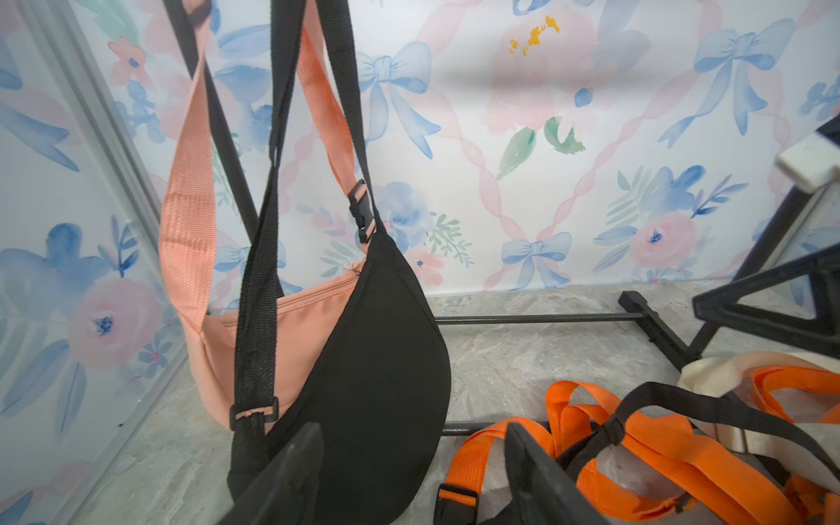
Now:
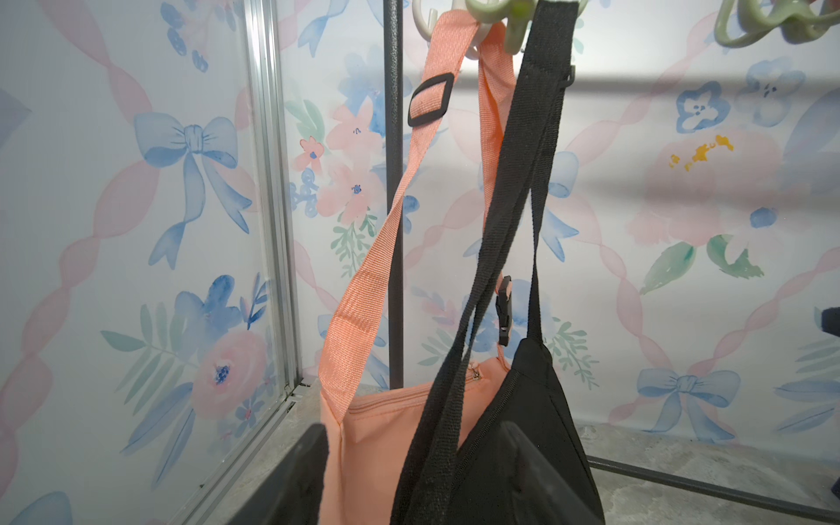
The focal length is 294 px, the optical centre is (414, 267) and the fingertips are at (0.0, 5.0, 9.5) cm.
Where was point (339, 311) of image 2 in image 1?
[164, 236]
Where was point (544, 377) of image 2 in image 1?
[392, 261]
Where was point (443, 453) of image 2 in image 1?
[262, 328]
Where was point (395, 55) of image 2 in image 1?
out of view
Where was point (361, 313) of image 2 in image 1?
[189, 234]
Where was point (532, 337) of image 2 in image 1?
[378, 229]
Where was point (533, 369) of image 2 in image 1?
[382, 256]
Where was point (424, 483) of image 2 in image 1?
[247, 352]
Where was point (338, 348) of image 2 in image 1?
[177, 270]
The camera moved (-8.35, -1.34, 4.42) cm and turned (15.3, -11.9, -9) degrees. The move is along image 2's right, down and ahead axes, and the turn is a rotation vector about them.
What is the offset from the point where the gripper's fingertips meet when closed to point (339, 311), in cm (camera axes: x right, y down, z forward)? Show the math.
Match in image 1: (164, 236)
Lens distortion: small
With the camera's turn undone = (164, 236) rotated by (-15.3, 11.9, 9) degrees = (257, 285)
Shift in x = 257 - 339 = -82 px
Pixels from centre = 257 - 414 = -157 px
Depth = (focal length * move right - pixels from centre * move ahead) / shift = (294 * (-8.35) - (-157) * 4.42) / (-82) = (-2454.9 - (-693.94)) / (-82) = -1760.96 / (-82) = 21.5 cm
Right of the camera ~ -5.5 cm
Down from the camera ~ 3.0 cm
From the fingertips = (right, down, depth) - fingertips = (-5.5, 3.0, 21.5) - (0.0, 5.0, 9.5) = (-5.5, -2.0, 12.0) cm
Between the fingers? no
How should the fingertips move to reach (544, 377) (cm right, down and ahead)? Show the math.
Match in image 1: (392, 261)
Lens distortion: small
With the camera's turn undone = (392, 261) rotated by (-15.3, 11.9, 9) degrees = (449, 343)
Shift in x = 449 - 544 = -95 px
Pixels from centre = 449 - 414 = 35 px
Depth = (focal length * move right - pixels from centre * move ahead) / shift = (294 * (-8.35) - 35 * 4.42) / (-95) = (-2454.9 - 154.7) / (-95) = -2609.6 / (-95) = 27.5 cm
Right of the camera ~ 12.2 cm
Down from the camera ~ 9.6 cm
From the fingertips = (right, down, depth) - fingertips = (12.2, 9.6, 27.5) - (0.0, 5.0, 9.5) = (12.2, 4.6, 18.0) cm
Between the fingers? no
